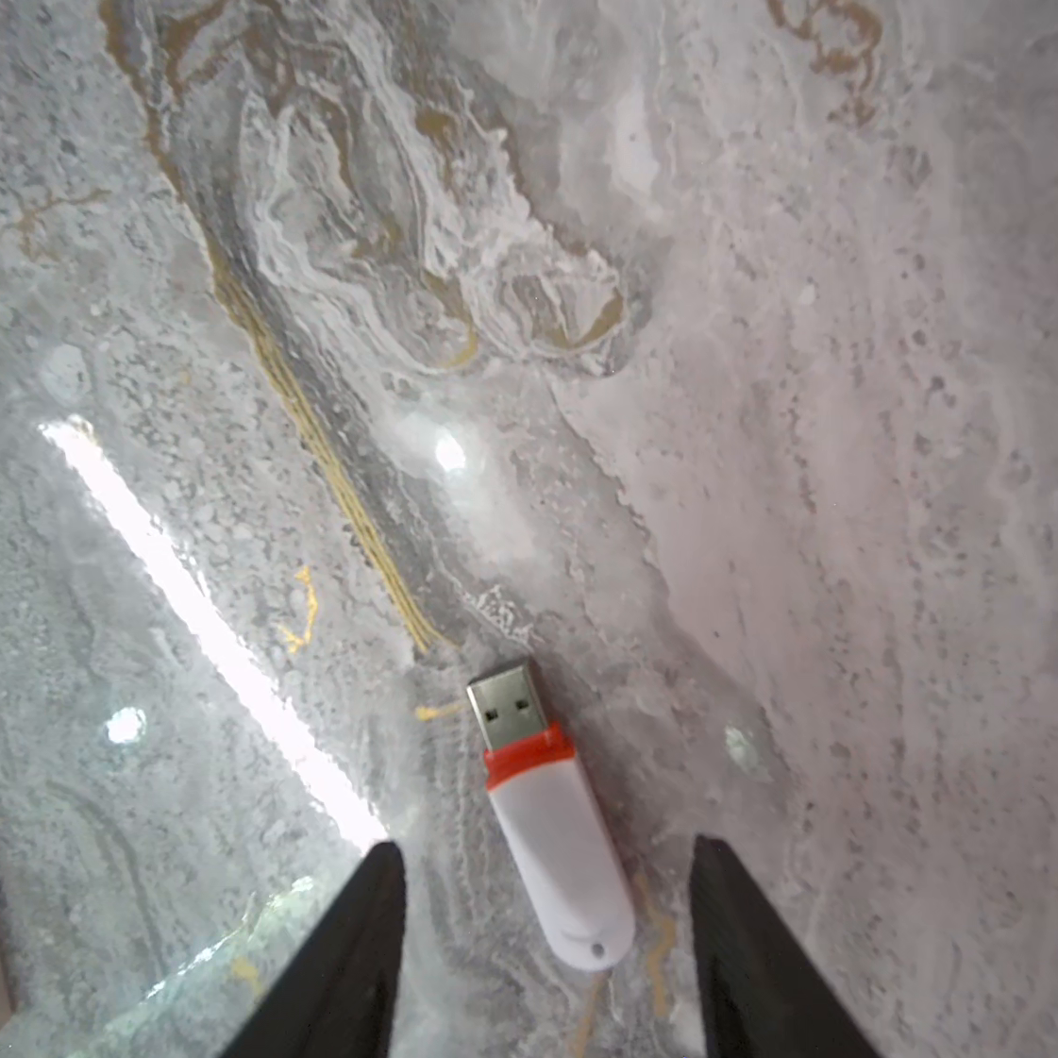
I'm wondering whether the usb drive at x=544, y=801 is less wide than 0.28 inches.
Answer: no
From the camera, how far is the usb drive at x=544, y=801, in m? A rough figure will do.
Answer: 0.12 meters
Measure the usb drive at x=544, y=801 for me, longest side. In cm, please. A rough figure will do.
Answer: 6 centimeters
